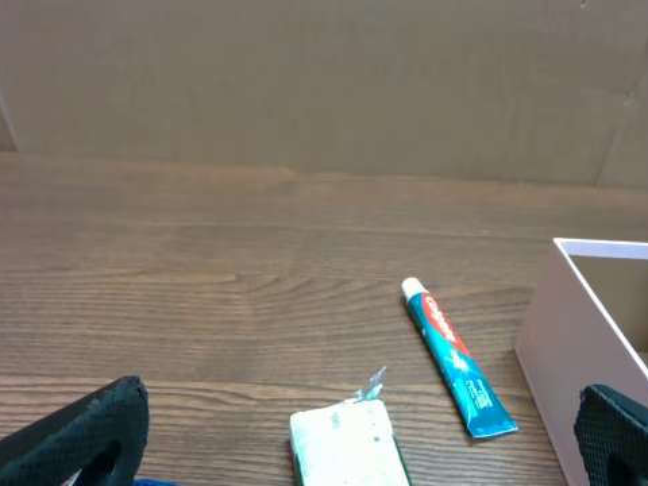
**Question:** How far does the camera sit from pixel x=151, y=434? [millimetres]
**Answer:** Roughly 270 mm from the viewpoint.

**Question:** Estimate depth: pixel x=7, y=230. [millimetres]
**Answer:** Estimated at 458 mm.

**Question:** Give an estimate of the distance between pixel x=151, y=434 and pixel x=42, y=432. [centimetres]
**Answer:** The distance is about 22.4 cm.

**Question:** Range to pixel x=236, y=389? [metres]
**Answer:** It's about 0.299 m away.

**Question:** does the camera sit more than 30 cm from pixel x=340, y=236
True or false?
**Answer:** true

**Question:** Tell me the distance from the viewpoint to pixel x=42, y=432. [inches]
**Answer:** About 2.8 in.

